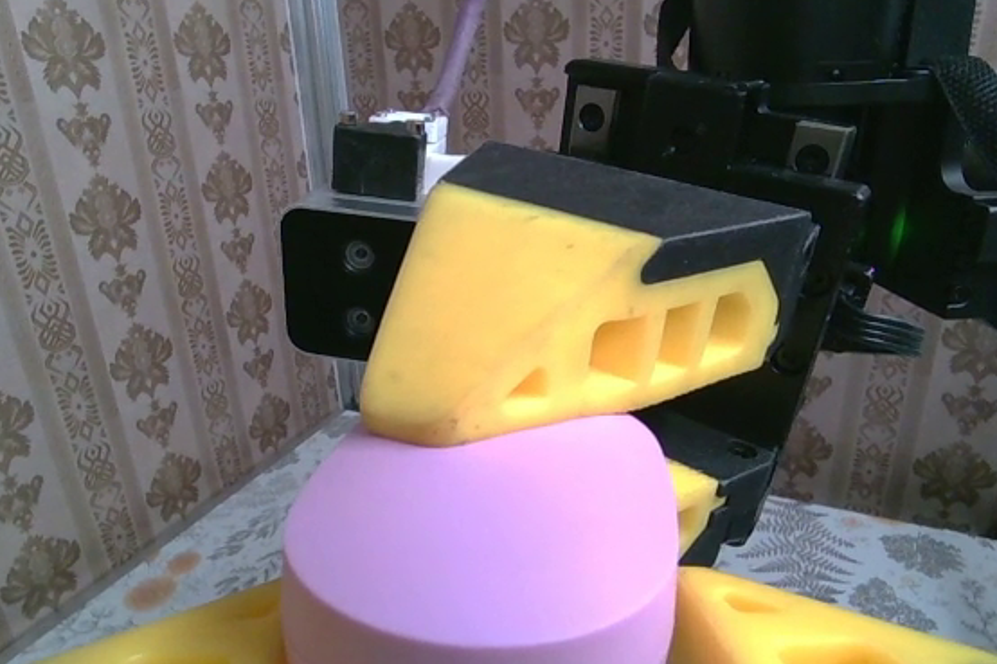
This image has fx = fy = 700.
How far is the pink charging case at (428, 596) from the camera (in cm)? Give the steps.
Physical size: about 3.9 cm
Opposite edges: (281, 596), (673, 596)
Size in the image = 673 - 281 = 392 px
Depth = focal length * physical size / size in the image = 700 * 3.9 / 392 = 7.0 cm
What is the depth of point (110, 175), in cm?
59.8
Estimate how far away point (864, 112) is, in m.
0.19
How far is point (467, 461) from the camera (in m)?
0.08
